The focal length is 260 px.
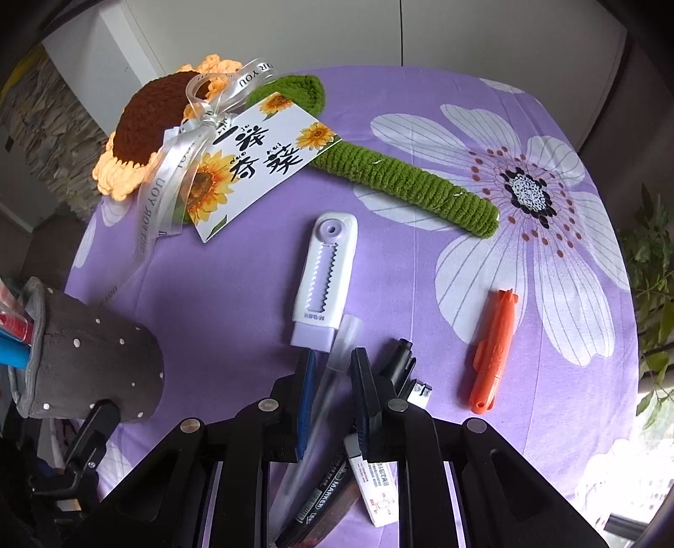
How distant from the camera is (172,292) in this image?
15.5cm

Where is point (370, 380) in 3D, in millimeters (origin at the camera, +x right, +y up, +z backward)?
(13, -34, -90)

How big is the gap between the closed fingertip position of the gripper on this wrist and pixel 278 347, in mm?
31

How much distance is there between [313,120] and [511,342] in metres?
0.183

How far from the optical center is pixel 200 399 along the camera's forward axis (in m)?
0.127

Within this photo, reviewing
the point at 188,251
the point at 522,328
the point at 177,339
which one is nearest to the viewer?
the point at 522,328

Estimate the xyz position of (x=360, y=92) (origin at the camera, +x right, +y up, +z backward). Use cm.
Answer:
(2.6, 19.7, -20.7)

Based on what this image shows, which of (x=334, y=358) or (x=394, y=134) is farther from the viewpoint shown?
(x=394, y=134)

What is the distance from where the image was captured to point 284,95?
0.607 feet

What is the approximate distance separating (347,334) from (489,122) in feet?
0.766

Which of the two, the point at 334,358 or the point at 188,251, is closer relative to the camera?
the point at 334,358

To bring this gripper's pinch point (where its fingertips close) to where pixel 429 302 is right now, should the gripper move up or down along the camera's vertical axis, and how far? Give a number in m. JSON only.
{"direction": "up", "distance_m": 0.029}

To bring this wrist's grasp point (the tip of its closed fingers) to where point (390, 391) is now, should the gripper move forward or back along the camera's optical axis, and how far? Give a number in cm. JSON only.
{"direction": "back", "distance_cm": 4.1}

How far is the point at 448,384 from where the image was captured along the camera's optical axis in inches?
4.53

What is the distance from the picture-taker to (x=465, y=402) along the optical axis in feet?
0.362

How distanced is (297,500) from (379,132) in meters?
0.256

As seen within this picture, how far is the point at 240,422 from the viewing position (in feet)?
0.222

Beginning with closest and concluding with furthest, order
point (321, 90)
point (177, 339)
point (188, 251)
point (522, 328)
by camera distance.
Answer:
point (522, 328) < point (177, 339) < point (188, 251) < point (321, 90)

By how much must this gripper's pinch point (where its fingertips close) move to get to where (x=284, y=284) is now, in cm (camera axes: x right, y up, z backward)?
(-2.9, 3.9, -1.6)

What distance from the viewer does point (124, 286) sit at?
166 millimetres

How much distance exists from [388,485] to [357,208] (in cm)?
15.4

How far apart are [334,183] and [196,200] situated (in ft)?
0.311

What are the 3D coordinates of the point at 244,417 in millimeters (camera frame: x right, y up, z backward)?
(-28, -40, -70)

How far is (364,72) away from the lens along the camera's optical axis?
8.84 inches

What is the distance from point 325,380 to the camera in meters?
0.120

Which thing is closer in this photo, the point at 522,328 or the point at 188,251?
the point at 522,328

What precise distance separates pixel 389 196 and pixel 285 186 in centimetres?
7.2
